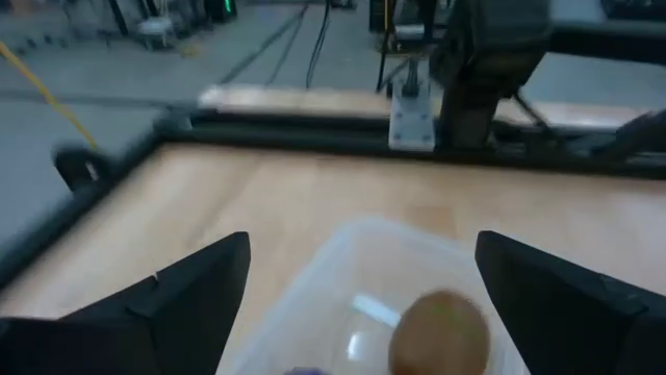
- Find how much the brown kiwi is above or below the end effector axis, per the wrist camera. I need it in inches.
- Down: 3.1 inches
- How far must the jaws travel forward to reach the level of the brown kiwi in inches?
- Around 1.7 inches
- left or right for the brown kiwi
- Right
